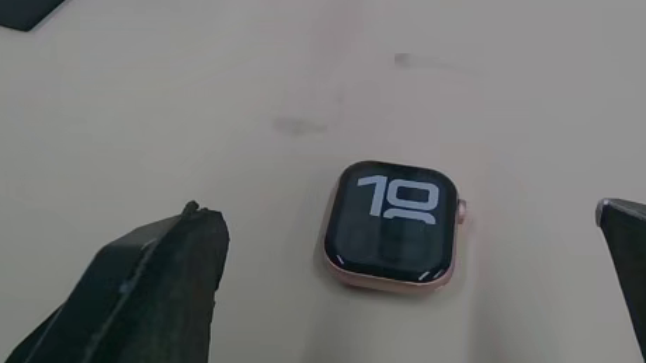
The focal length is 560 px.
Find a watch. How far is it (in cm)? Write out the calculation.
Pixel: (395, 217)
Opposite edges: (331, 215), (455, 240)
Size in the image = √((455 − 331)² + (240 − 215)²) = 126 px
True size ≈ 3.3 cm
Distance from the camera = focal length × true size ÷ size in the image = 560 × 3.3 ÷ 126 = 14.7 cm
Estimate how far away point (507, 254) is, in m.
0.151
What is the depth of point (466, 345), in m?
0.135
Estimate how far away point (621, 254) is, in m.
0.093
